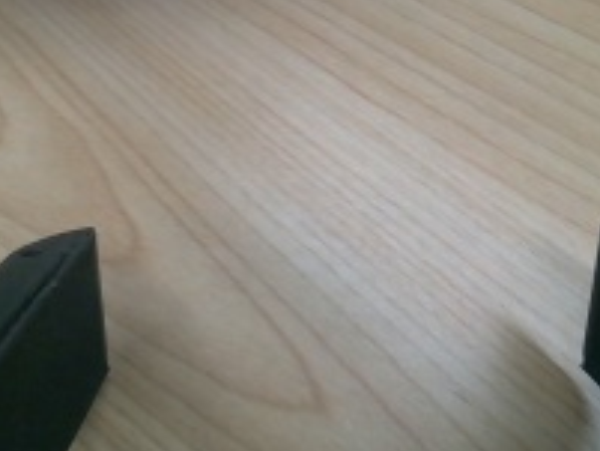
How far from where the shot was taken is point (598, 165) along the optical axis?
5.12 inches

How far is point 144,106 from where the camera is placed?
0.129 m

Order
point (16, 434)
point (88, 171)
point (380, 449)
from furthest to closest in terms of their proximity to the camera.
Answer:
point (88, 171) → point (380, 449) → point (16, 434)

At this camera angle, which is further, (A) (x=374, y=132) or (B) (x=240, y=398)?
(A) (x=374, y=132)

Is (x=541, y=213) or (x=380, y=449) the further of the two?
(x=541, y=213)

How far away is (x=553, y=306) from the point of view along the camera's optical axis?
115 millimetres

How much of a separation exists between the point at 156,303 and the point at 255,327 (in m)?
0.017

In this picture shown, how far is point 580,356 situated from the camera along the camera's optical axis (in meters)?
0.112

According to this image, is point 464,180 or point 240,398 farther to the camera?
point 464,180

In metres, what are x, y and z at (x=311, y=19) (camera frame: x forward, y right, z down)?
(0.143, 0.003, -0.046)

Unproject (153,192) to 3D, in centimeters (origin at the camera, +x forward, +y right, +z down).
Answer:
(12.0, -2.7, -0.6)

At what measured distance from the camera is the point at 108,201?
119mm

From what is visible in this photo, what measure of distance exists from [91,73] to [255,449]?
82 mm

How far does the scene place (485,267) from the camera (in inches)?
4.64

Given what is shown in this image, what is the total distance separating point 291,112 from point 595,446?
0.264ft

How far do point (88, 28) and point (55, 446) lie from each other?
0.310 ft

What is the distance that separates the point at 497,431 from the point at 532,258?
3.3cm

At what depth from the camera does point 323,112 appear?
131mm

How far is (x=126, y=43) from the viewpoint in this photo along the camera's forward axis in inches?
5.36

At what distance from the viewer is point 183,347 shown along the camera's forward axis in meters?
0.106

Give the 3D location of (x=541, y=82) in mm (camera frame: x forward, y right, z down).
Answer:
(139, 52, -31)

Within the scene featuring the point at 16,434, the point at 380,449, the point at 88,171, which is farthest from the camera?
the point at 88,171
